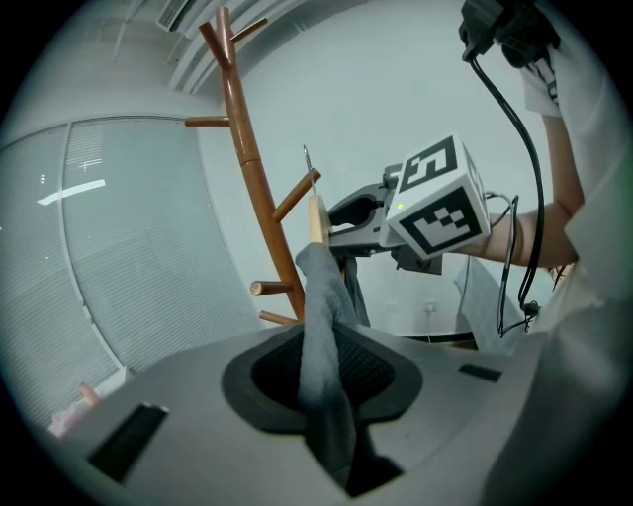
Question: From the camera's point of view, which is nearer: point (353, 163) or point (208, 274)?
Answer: point (353, 163)

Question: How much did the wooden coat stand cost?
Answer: Can't tell from the photo.

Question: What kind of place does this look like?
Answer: It looks like an indoor room with pale walls and a large glass panel with blinds on the left.

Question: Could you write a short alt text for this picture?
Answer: A wide-angle view of a gripper device with black-and-white square markers holding a hanger with grey fabric near a wooden coat stand.

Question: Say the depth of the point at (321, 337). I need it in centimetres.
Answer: 8.9

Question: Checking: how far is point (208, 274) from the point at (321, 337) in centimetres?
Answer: 92.0

